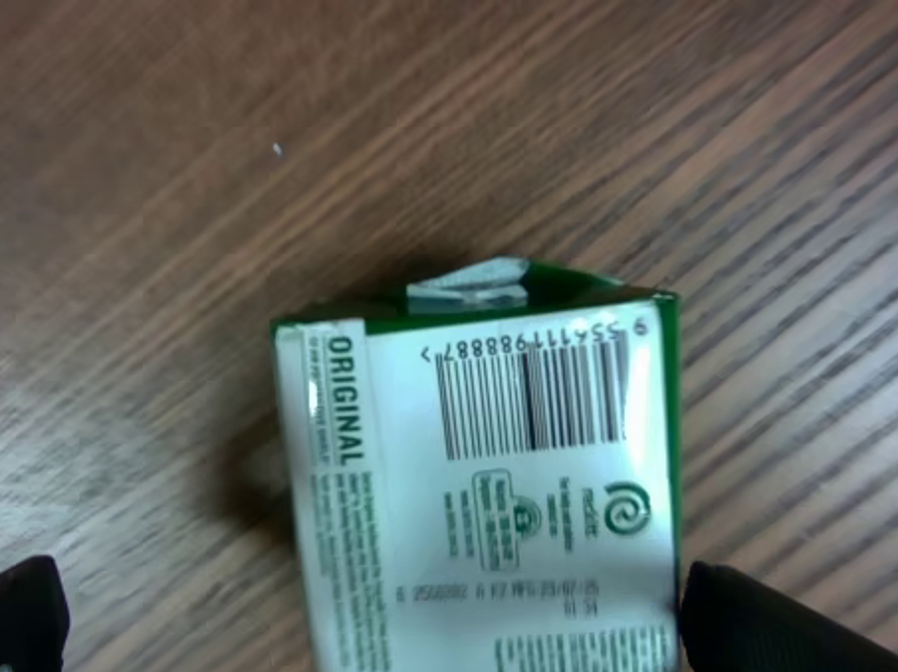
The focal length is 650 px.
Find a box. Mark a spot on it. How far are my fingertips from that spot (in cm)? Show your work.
Where the fingertips would meet: pixel (389, 590), depth ≈ 9.5 cm
Box: pixel (478, 387), depth ≈ 8.3 cm
Forward = object depth - fingertip depth = 8.3 - 9.5 = -1.2 cm
Right of the fingertips ≈ 1.2 cm
Down from the fingertips ≈ -3.1 cm
Total distance = √(forward² + right² + down²) = √((-1.2)² + 1.2² + (-3.1)²) = 3.5 cm
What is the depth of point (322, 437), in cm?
8.6
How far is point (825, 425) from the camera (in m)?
0.113
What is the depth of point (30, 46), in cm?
11.0
